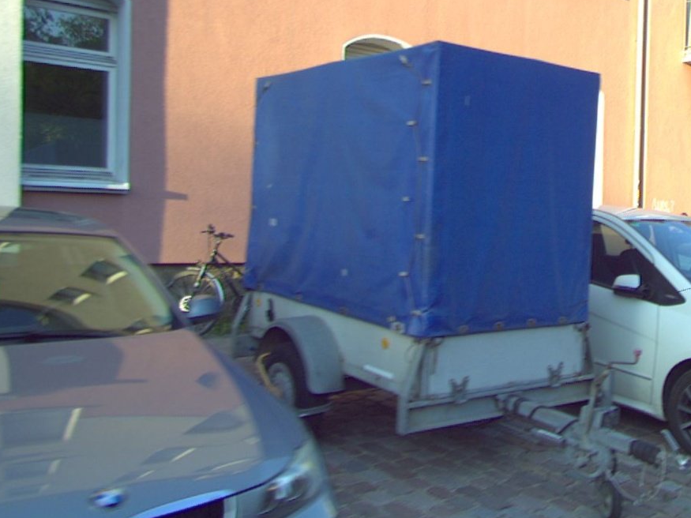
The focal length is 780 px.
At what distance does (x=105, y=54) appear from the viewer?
8.61m

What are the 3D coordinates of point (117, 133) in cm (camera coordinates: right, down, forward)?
(-234, -127, 863)

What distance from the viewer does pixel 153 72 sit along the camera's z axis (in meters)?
8.51

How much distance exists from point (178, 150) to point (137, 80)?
31.0 inches

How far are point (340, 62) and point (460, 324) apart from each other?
1790 mm

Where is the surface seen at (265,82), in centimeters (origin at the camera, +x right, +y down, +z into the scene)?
(-56, -124, 583)

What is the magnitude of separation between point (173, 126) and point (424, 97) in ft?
16.5

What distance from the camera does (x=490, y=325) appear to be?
173 inches

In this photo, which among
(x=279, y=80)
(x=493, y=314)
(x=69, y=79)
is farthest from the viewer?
(x=69, y=79)

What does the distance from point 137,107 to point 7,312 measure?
4486 millimetres

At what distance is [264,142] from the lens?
19.2 ft

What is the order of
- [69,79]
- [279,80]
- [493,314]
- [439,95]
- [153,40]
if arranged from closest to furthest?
[439,95]
[493,314]
[279,80]
[153,40]
[69,79]

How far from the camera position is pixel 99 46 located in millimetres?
8616

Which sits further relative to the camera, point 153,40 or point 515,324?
point 153,40

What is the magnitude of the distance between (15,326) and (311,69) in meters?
2.71

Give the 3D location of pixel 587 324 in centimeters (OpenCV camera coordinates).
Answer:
(154, 40, 479)

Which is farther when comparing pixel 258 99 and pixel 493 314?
pixel 258 99

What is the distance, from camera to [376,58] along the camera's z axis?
4565 mm

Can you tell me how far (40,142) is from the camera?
841 centimetres

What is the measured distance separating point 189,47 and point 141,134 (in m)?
1.05

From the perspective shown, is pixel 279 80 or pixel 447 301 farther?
pixel 279 80

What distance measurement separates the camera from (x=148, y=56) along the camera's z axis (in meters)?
8.45

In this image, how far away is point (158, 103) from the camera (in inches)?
337
